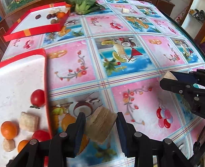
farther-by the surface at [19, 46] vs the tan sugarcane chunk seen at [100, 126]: 149 mm.
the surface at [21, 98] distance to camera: 163 mm.
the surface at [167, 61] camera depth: 241 mm.
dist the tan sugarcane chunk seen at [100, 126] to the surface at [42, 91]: 123 mm.
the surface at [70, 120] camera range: 160 mm.
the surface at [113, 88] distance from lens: 193 mm.
